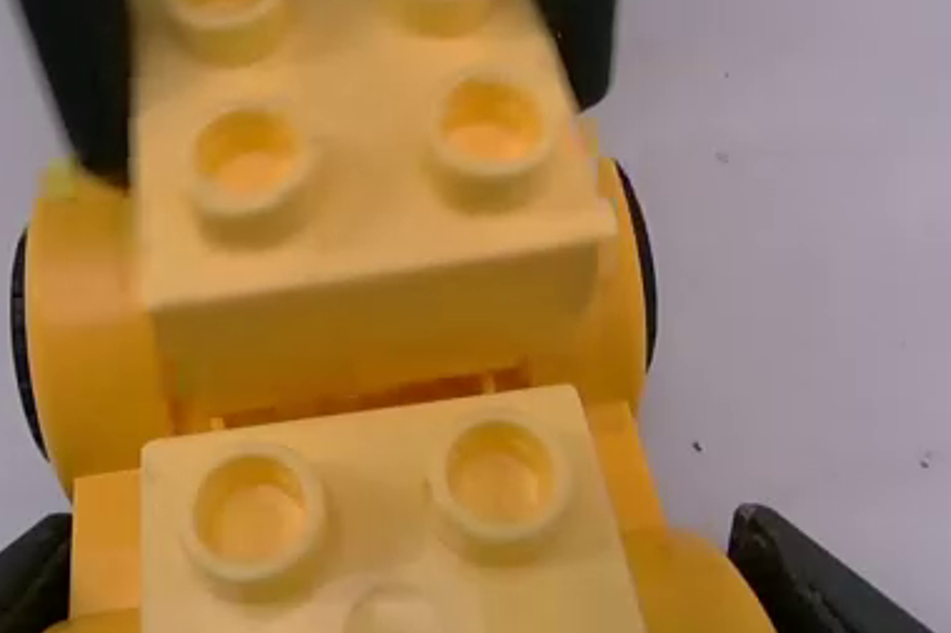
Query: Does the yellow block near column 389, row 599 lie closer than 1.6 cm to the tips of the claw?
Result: No.
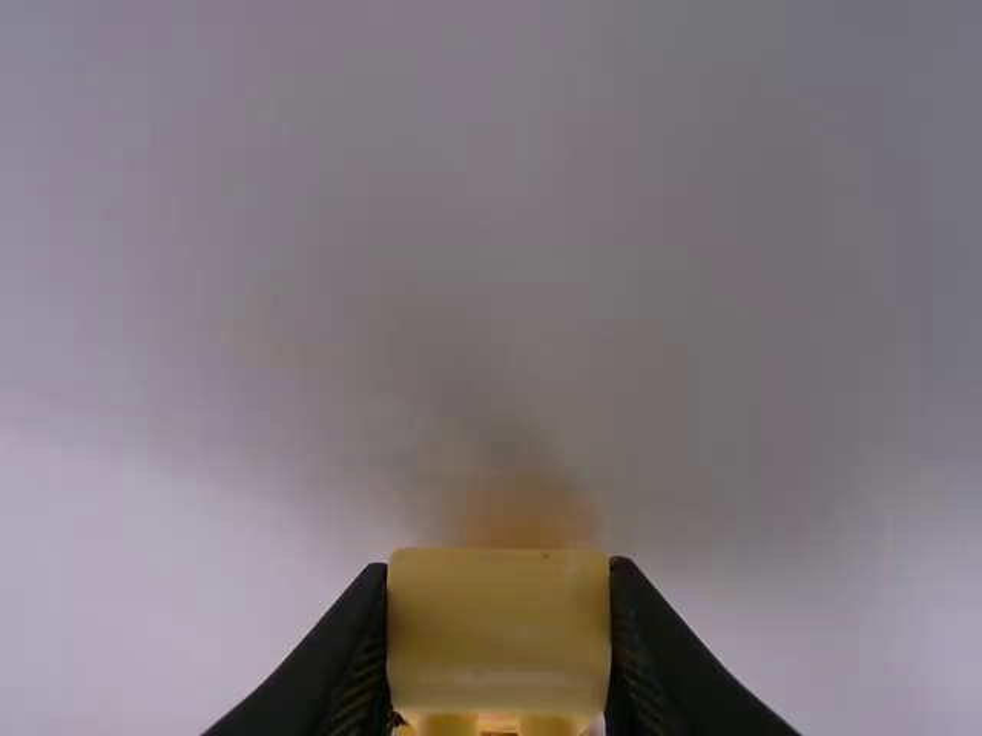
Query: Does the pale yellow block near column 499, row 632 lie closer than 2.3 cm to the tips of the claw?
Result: Yes.
